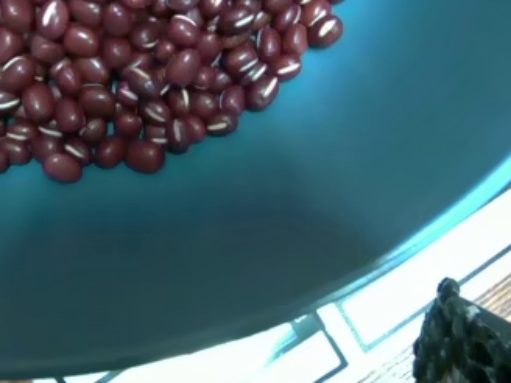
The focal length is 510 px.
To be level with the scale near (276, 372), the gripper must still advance 2.9 cm.
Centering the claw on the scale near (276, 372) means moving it 2.5 cm to the right and 5.1 cm down.
